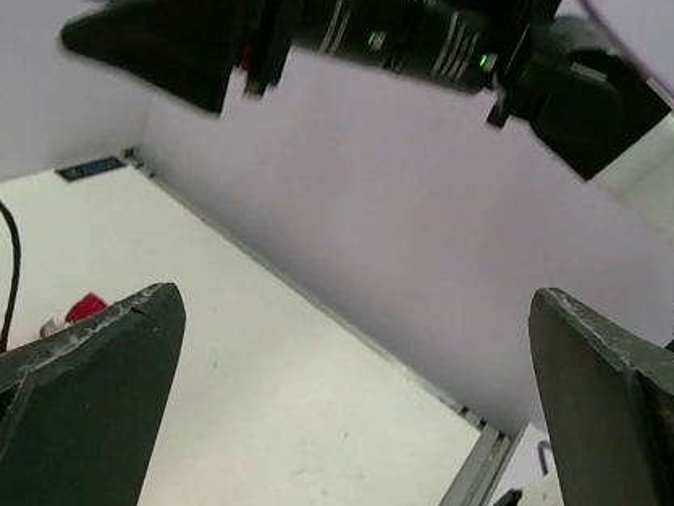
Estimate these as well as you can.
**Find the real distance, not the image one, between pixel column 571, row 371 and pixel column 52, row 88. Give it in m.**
A string stretched from pixel column 571, row 371 to pixel column 52, row 88 would measure 0.88 m.

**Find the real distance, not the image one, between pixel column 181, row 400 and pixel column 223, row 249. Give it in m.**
A string stretched from pixel column 181, row 400 to pixel column 223, row 249 would measure 0.28 m.

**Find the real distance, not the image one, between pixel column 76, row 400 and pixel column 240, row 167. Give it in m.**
A string stretched from pixel column 76, row 400 to pixel column 240, row 167 would measure 0.88 m.

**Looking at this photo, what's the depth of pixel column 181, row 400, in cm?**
Pixel column 181, row 400 sits 71 cm from the camera.

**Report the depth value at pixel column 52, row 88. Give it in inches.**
The range from the camera to pixel column 52, row 88 is 34 in.

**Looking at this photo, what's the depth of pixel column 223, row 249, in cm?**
Pixel column 223, row 249 has a depth from the camera of 93 cm.

